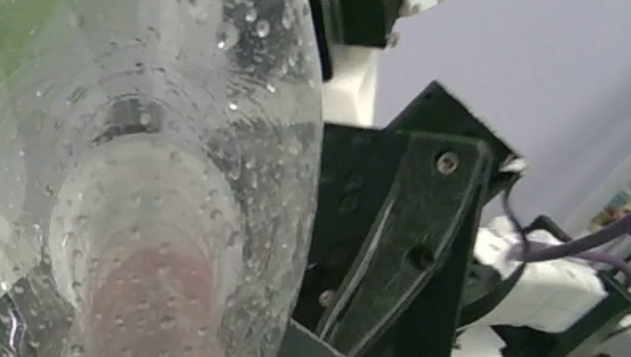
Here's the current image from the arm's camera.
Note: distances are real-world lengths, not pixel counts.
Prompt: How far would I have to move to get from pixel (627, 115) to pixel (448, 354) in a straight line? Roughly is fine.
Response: 68 centimetres

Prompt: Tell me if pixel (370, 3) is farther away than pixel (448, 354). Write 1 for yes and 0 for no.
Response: 1

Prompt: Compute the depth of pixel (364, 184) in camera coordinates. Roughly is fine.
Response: 23 centimetres

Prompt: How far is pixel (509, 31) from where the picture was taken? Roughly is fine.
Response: 76 centimetres

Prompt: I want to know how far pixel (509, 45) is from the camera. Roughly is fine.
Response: 76 centimetres

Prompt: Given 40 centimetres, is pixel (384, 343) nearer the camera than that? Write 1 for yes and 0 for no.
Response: 1

